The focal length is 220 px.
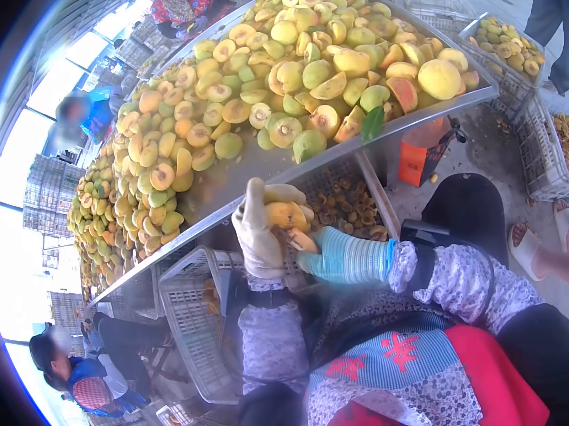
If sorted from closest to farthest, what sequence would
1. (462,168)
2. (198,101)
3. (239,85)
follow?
1. (239,85)
2. (198,101)
3. (462,168)

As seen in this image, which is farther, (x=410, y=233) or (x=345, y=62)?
(x=345, y=62)

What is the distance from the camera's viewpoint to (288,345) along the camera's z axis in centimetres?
28.2

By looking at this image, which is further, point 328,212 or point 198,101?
point 328,212

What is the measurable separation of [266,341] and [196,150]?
460mm

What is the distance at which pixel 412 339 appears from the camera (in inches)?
6.83

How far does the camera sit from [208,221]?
416 mm

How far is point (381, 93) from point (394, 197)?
49.7 centimetres

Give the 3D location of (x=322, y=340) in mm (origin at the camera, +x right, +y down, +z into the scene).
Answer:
(57, 213, 317)

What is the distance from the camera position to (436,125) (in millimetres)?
536

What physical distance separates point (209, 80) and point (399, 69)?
0.411 meters

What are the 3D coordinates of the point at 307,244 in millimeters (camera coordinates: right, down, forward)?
(29, 41, 281)

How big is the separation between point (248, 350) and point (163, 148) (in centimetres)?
48.7

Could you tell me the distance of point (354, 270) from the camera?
237 mm

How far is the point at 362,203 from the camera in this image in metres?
0.702

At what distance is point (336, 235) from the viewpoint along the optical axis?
26.8 centimetres

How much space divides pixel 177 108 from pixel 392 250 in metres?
0.592

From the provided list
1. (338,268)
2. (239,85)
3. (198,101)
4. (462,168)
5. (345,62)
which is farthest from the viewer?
(462,168)

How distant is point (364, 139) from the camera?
0.305m

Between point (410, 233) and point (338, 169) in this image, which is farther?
point (338, 169)

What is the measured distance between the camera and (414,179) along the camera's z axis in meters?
0.629

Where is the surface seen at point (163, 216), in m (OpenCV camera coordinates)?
(-0.307, 0.007, 0.491)

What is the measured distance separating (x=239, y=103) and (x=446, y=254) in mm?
492
